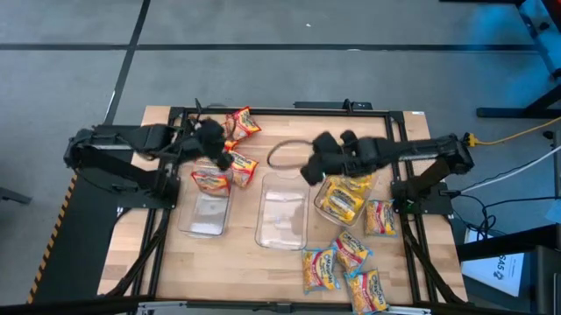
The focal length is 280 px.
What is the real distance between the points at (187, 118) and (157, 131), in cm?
15.8
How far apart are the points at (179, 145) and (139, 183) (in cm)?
34.0
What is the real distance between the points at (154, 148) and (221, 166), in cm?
19.3
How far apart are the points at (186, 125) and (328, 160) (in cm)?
41.6
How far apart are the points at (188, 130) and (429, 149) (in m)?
0.611
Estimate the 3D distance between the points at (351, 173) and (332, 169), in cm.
4.3
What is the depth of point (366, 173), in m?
0.613
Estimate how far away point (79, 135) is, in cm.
64.9
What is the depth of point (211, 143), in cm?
65.4
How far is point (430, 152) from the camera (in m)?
0.614
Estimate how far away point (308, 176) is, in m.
0.744
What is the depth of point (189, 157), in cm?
65.4
